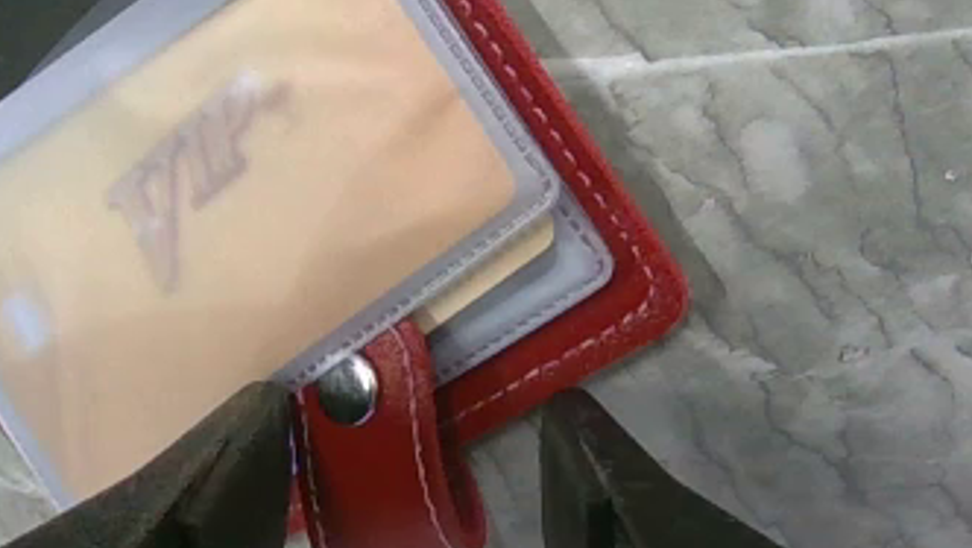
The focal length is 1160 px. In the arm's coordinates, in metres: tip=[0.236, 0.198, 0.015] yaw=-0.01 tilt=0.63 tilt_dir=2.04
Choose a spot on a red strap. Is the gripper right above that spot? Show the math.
Red strap: at (387, 493)
Going straight down, the gripper lands at: (434, 397)
Error right in the picture ≈ -0.002 m
Error up in the picture ≈ -0.009 m
Picture right, in the arm's axes = (cos(yaw), sin(yaw)) = (cos(-0.01), sin(-0.01)) = (1.000, -0.010)
Picture up, in the arm's axes = (-sin(yaw), cos(yaw)) = (0.010, 1.000)
Move = error right × picture right + error up × picture up = -0.002 × (1.000, -0.010) + (-0.009) × (0.010, 1.000) = (-0.002, -0.009) m
New position = tip + move = (0.236, 0.198) + (-0.002, -0.009) = (0.234, 0.189) m
Distance to move = √((-0.002)² + (-0.009)²) = 0.009 m
Lined up (within 0.02 m)? 0.009 < 0.02, so yes
